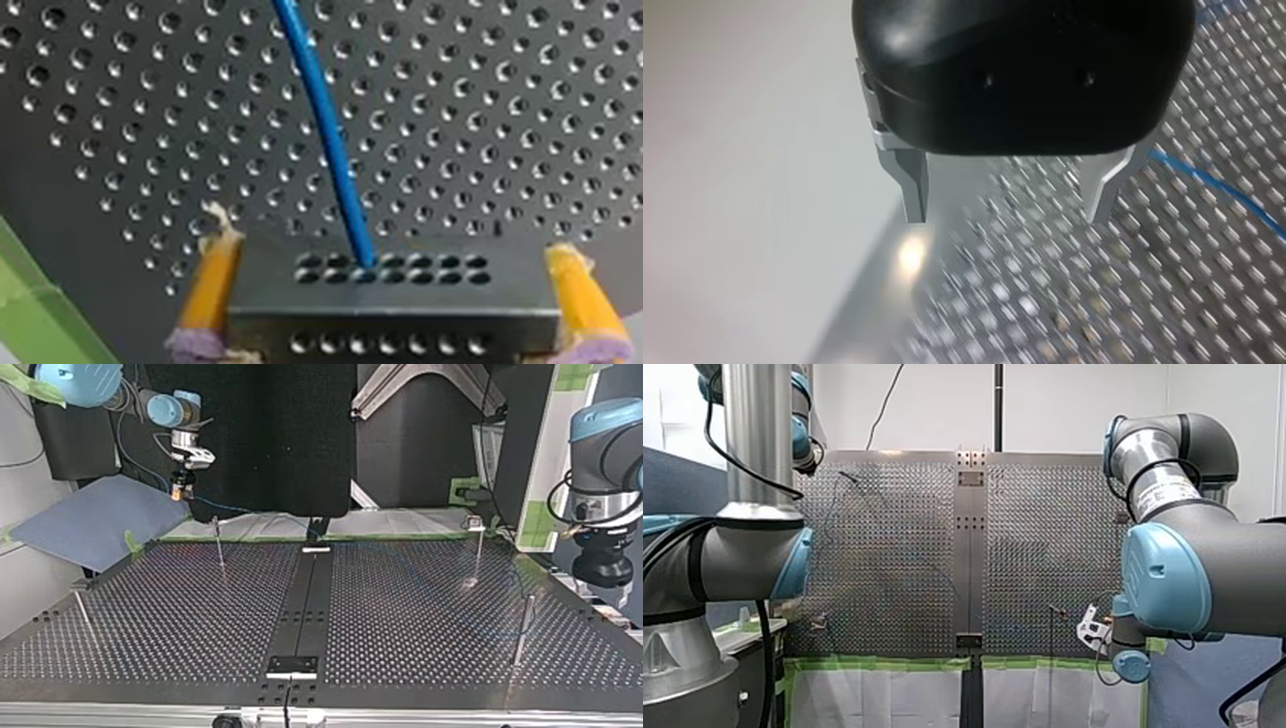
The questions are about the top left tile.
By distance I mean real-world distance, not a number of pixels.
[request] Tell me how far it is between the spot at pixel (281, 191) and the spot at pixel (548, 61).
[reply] 14 centimeters
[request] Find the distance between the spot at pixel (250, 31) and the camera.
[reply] 37 centimeters
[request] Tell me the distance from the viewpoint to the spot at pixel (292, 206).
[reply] 43 centimeters
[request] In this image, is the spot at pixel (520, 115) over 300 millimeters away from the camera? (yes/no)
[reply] yes
